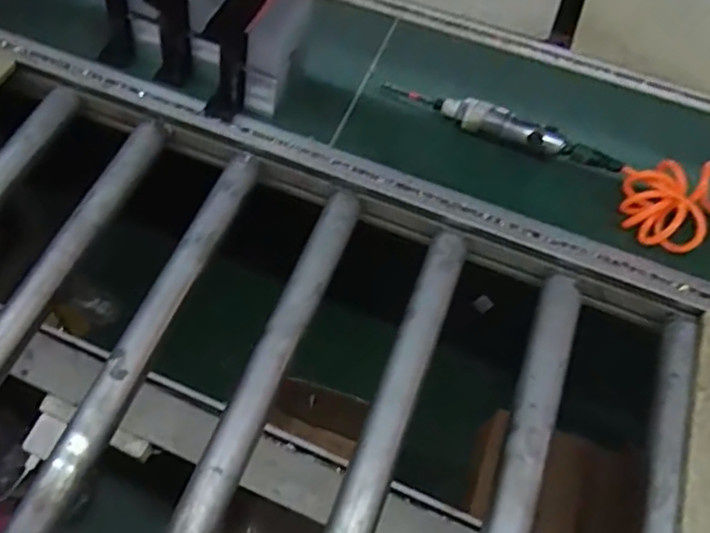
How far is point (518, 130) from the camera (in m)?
0.843
